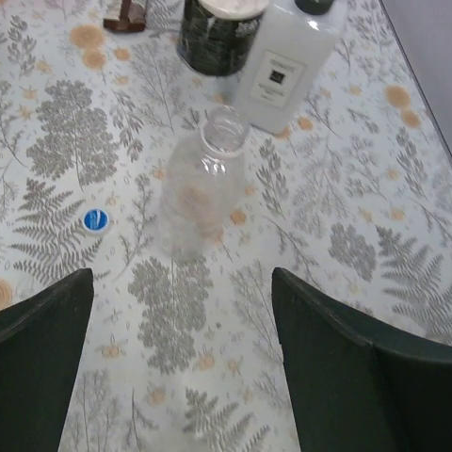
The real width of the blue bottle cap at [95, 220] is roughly 2.8 centimeters.
